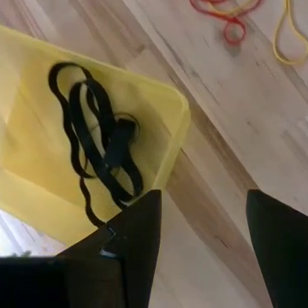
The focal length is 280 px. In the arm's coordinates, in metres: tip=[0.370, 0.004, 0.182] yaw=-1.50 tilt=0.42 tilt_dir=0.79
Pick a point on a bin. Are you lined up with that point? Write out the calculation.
Bin: pixel (12, 145)
Spot straight below the gripper: (245, 167)
Offset right in the image: about -0.304 m
Offset up in the image: about 0.024 m
Image right, in the arm's axes = (cos(yaw), sin(yaw)) = (cos(-1.50), sin(-1.50)) = (0.071, -0.997)
Image up, in the arm's axes = (-sin(yaw), cos(yaw)) = (0.997, 0.071)
Move = offset right * image right + offset up * image up = -0.304 * (0.071, -0.997) + 0.024 * (0.997, 0.071) = (0.002, 0.305) m
Target = tip + move = (0.370, 0.004) + (0.002, 0.305) = (0.372, 0.309) m
Distance to move = sqrt(0.002^2 + 0.305^2) = 0.305 m
Lined up (within 0.02 m)? 0.305 >= 0.02, so no
